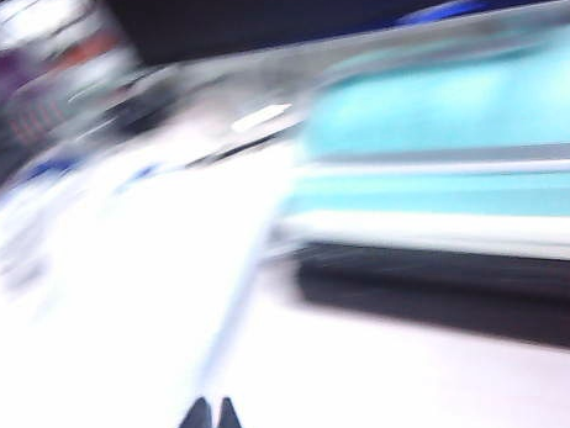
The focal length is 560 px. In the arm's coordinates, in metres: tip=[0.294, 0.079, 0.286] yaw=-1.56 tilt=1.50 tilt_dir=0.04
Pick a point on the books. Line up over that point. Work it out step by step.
Books: at (486, 201)
Where the gripper would land: below the picture
Gap right in the picture ~ 0.081 m
Gap up in the picture ~ 0.226 m
Picture right, in the arm's axes = (cos(yaw), sin(yaw)) = (cos(-1.56), sin(-1.56)) = (0.011, -1.000)
Picture up, in the arm's axes = (-sin(yaw), cos(yaw)) = (1.000, 0.011)
Move = gap right * picture right + gap up * picture up = 0.081 * (0.011, -1.000) + 0.226 * (1.000, 0.011) = (0.227, -0.079) m
Goal = tip + move = (0.294, 0.079) + (0.227, -0.079) = (0.521, 0.000) m
Distance to move = sqrt(0.227**2 + (-0.079)**2) = 0.240 m
Lined up already (within 0.02 m)? 0.240 >= 0.02, so no
